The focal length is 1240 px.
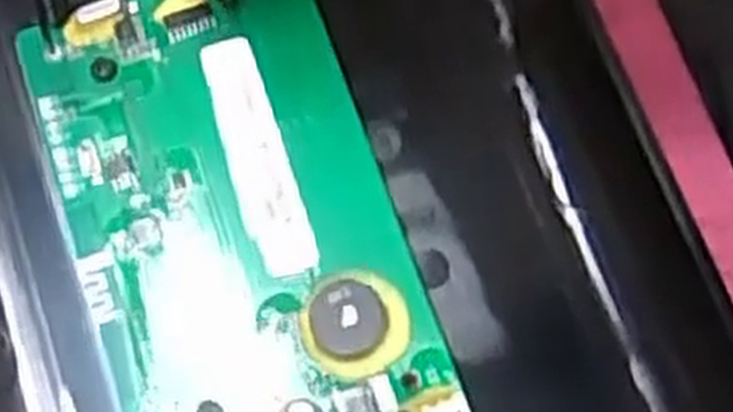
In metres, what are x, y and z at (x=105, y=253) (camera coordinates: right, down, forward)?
(-0.050, 0.009, 0.236)

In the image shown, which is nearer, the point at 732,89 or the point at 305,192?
the point at 305,192

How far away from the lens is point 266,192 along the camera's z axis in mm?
240

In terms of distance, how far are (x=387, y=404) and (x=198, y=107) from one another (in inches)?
2.73

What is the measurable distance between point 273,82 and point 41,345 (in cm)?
6.8

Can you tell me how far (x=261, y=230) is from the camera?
0.24 meters

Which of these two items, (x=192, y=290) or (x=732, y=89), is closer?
(x=192, y=290)

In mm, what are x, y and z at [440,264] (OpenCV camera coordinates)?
(14, 11, 239)

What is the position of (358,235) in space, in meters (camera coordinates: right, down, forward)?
(-0.002, 0.006, 0.237)

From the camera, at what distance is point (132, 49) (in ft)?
0.81

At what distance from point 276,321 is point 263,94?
4.6 cm

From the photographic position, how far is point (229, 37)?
247 mm

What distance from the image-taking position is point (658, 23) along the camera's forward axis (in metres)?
0.26

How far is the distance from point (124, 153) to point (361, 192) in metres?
0.05

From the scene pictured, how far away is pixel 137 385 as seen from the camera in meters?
0.23

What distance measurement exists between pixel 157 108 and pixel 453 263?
0.07m

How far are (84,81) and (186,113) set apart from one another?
0.071ft

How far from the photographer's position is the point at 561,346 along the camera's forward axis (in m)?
0.26

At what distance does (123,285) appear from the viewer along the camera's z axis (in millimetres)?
235

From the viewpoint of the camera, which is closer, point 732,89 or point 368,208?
point 368,208

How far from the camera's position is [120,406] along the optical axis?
0.748 ft
